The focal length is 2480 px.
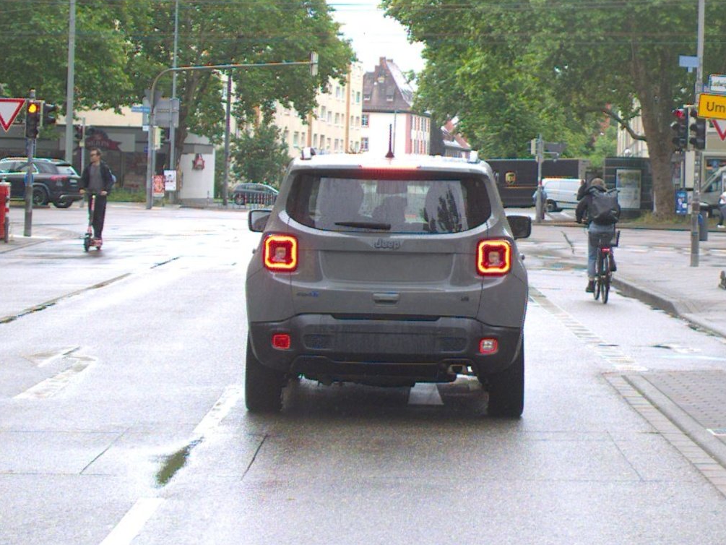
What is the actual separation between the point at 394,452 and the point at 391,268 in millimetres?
1974

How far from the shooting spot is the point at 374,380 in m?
15.5

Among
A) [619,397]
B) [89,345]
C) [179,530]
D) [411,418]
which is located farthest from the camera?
[89,345]

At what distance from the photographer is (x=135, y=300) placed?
2898 cm

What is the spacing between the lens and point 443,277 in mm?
15049

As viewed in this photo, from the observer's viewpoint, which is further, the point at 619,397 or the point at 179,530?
the point at 619,397

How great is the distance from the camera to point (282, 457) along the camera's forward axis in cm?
1347

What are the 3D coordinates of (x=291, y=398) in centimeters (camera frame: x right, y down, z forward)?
(-45, 78, 1550)

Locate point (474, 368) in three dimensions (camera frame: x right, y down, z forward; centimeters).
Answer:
(68, 58, 1511)

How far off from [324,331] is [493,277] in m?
1.08

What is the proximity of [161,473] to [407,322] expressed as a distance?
2.86 metres

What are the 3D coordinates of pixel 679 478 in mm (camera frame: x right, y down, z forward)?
(1613, 1048, 12612)

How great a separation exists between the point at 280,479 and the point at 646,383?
267 inches

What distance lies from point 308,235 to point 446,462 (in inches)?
96.5

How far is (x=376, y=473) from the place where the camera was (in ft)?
41.9

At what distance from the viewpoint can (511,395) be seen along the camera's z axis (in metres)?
15.3

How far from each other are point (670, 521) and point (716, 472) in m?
1.91

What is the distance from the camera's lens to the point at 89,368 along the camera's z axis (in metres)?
18.8

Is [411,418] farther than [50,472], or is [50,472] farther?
[411,418]

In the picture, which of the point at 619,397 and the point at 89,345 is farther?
the point at 89,345

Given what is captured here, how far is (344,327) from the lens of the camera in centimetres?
1503

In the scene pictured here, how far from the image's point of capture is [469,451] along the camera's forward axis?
14.0 metres

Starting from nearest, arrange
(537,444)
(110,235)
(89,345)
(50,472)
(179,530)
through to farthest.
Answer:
(179,530), (50,472), (537,444), (89,345), (110,235)
